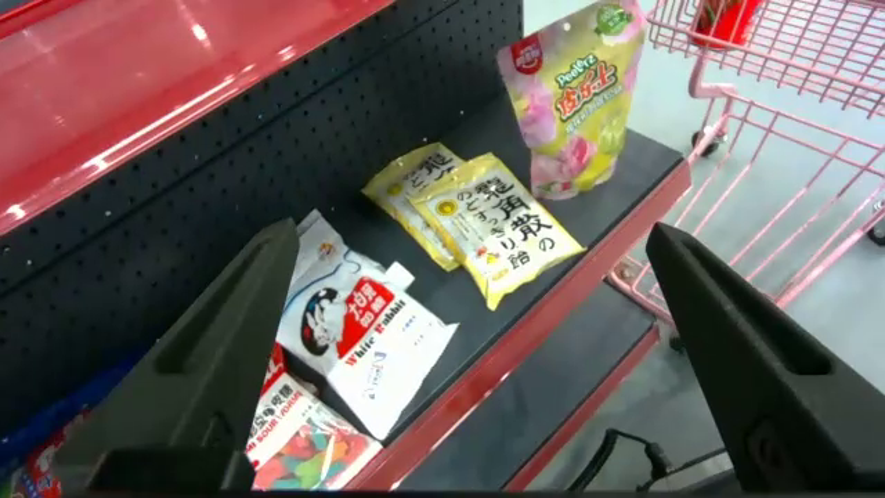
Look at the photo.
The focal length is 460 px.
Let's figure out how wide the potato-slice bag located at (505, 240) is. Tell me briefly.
I'd put it at 121 mm.
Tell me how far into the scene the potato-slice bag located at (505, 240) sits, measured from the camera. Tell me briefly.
About 529 mm from the camera.
